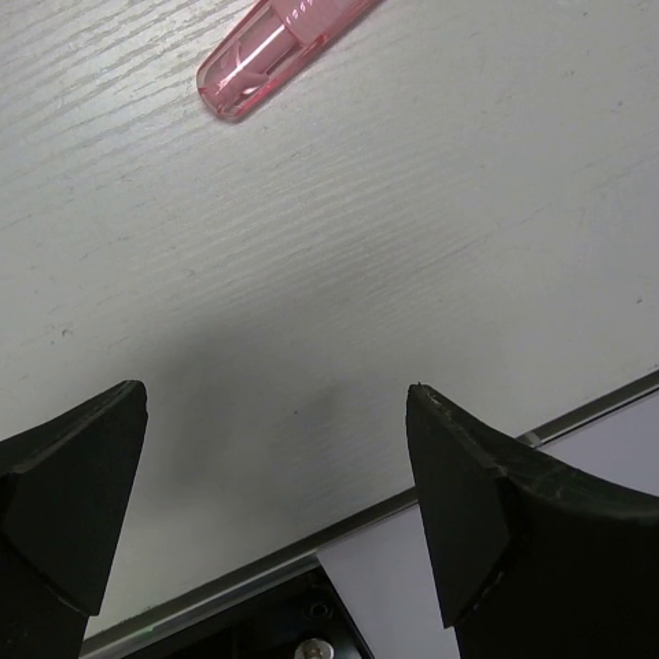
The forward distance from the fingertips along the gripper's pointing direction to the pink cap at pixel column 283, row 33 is 11.2 centimeters.
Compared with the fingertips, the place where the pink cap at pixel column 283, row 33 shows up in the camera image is higher.
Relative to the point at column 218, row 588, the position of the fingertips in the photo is higher.
